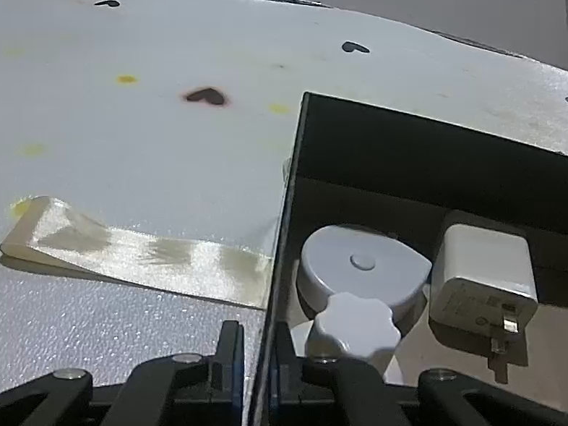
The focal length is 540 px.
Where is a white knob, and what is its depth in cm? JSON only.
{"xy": [350, 324], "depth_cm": 17.3}
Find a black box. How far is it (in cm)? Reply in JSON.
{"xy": [509, 159], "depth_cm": 23.6}
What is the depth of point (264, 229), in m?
0.268
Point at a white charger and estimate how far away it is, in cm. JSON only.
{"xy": [483, 280], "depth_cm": 21.2}
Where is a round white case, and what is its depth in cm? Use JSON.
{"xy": [357, 267], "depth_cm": 22.5}
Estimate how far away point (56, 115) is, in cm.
32.8
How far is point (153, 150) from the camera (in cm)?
31.1
